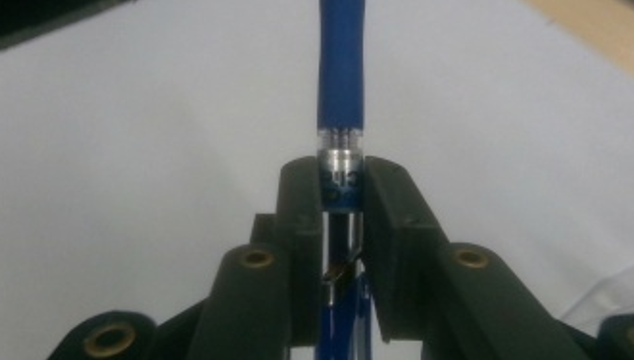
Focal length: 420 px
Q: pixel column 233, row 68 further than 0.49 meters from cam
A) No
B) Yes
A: A
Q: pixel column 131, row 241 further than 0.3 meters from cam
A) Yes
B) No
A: B
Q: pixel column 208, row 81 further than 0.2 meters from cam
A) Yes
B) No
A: A
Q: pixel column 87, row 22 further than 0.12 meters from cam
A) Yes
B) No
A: A
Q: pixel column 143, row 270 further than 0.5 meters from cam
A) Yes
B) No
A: B
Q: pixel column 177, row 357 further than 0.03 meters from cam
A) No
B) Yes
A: B
